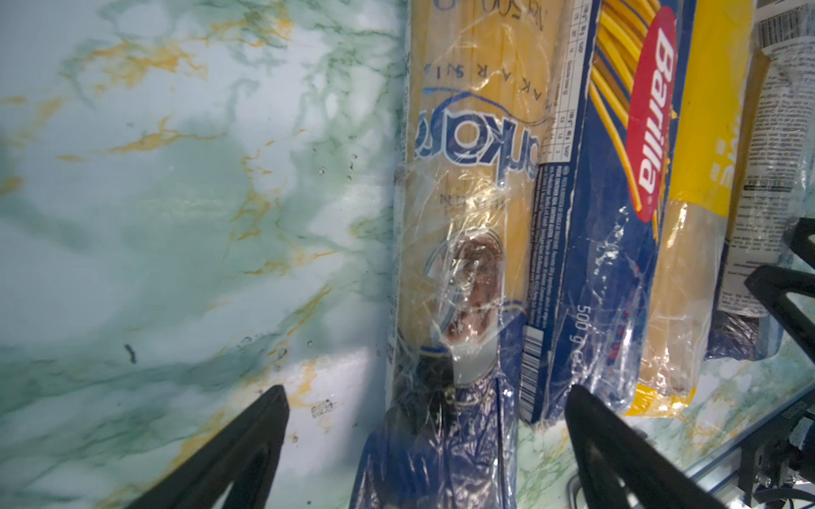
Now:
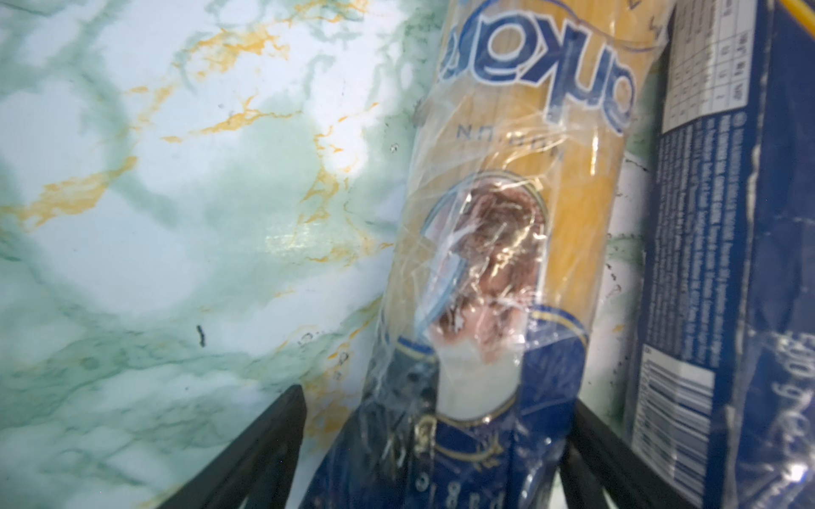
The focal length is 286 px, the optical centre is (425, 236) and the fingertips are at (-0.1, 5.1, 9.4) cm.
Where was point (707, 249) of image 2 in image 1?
[545, 254]
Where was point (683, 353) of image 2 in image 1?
[529, 320]
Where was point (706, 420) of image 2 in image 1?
[538, 360]
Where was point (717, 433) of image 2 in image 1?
[542, 367]
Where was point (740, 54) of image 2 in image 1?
[569, 125]
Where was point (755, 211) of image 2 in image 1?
[569, 232]
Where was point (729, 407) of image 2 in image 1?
[549, 351]
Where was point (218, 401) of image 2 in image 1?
[157, 409]
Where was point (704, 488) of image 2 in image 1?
[534, 400]
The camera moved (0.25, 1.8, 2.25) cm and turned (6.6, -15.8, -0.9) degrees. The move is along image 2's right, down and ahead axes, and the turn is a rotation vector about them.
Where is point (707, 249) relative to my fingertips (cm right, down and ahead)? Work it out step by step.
Match in image 1: (545, 254)
Lens distortion: small
With the camera's turn undone = (545, 254) rotated by (-6.6, 15.8, 0.9) degrees = (656, 297)
Parallax in x = 656 − 707 = -51 px
Pixels from centre = 656 − 425 = 231 px
Depth = (focal length × move right − pixels from centre × move ahead) ÷ parallax = (286 × 0.25 − 231 × 2.25) ÷ (-51) = (71.5 − 519.75) ÷ (-51) = -448.25 ÷ (-51) = 8.8 cm
Right of the camera = (x − centre x) × depth ÷ focal length = (707 − 425) × 8.8 ÷ 286 = 8.7 cm
Down from the camera = (y − centre y) × depth ÷ focal length = (249 − 236) × 8.8 ÷ 286 = 0.4 cm
Offset = (right, down, depth) − fingertips = (8.7, 0.4, 8.8) − (-0.1, 5.1, 9.4) = (8.8, -4.7, -0.6) cm
Would closing now pinch that exact spot? no
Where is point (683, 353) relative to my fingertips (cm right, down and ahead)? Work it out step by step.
Match in image 1: (529, 320)
Lens distortion: small
With the camera's turn undone = (529, 320) rotated by (-6.6, 15.8, 0.9) degrees = (637, 377)
Parallax in x = 637 − 683 = -46 px
Pixels from centre = 637 − 425 = 212 px
Depth = (focal length × move right − pixels from centre × move ahead) ÷ parallax = (286 × 0.25 − 212 × 2.25) ÷ (-46) = (71.5 − 477) ÷ (-46) = -405.5 ÷ (-46) = 8.8 cm
Right of the camera ≈ 8.0 cm
Down from the camera ≈ 3.4 cm
Offset = (right, down, depth) − fingertips = (8.0, 3.4, 8.8) − (-0.1, 5.1, 9.4) = (8.1, -1.7, -0.6) cm
Would closing now pinch that exact spot? no
